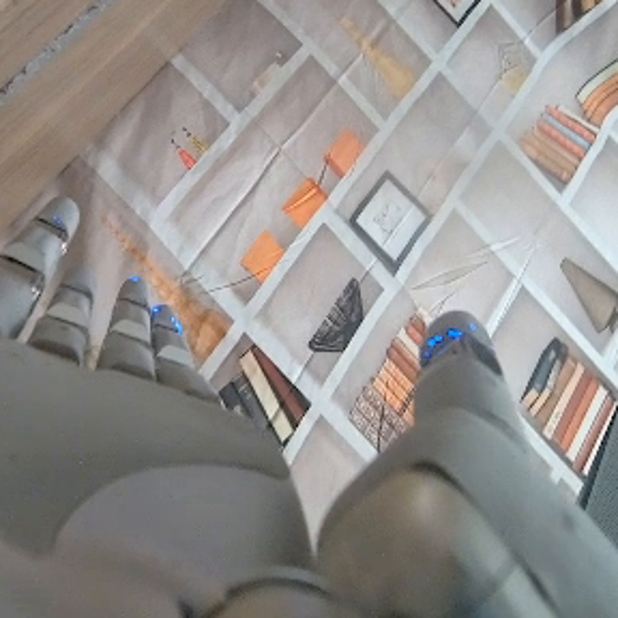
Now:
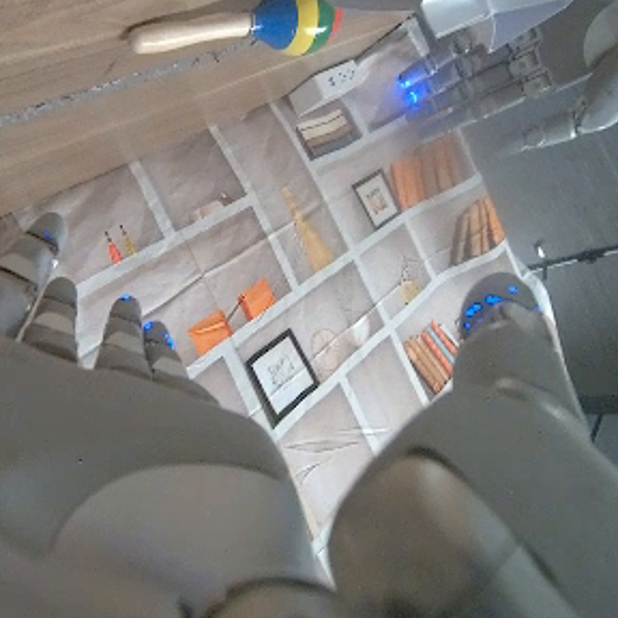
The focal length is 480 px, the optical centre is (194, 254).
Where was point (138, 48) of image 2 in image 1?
out of view
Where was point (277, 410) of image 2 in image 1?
[394, 257]
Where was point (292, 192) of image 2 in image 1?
[353, 19]
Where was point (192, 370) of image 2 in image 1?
[297, 246]
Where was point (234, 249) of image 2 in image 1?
[306, 108]
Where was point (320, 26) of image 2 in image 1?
out of view
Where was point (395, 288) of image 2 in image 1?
[496, 84]
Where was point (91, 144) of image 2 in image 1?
[129, 53]
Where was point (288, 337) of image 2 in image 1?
[388, 180]
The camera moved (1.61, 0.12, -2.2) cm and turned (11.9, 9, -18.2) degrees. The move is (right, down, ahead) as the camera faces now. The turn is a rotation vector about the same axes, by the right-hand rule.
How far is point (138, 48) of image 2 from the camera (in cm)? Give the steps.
Same point in image 1: out of view, so can't triangulate
Estimated depth: about 32.2 cm
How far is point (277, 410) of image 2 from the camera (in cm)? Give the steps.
Same point in image 1: (394, 257)
Lens distortion: small, but non-square pixels can throw off triangulation
Estimated depth: about 69.6 cm
